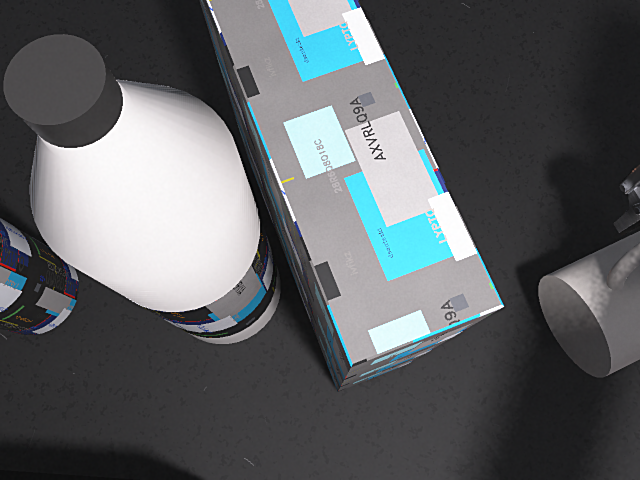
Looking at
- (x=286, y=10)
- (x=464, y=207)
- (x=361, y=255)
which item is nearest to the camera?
(x=361, y=255)

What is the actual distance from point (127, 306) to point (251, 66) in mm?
294

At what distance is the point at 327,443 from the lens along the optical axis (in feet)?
1.464

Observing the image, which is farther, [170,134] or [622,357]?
[622,357]

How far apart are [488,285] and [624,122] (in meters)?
0.378

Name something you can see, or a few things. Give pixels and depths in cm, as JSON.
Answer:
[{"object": "bottle", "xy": [143, 191], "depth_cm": 21.5}]

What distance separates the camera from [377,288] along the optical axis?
212 mm

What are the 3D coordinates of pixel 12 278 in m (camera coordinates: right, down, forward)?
(-0.190, 0.024, 0.377)

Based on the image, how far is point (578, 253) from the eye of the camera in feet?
1.585

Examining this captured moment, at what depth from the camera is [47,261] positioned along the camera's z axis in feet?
1.390

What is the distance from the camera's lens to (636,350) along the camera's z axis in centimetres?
37.4

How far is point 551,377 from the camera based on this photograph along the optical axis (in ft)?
1.501

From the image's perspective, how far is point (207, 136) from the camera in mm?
240

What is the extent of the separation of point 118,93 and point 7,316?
10.70 inches

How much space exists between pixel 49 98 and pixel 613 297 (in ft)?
1.079

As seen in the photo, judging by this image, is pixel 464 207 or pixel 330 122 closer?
pixel 330 122

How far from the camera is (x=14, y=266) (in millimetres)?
376

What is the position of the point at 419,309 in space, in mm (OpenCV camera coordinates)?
(34, 24, 210)
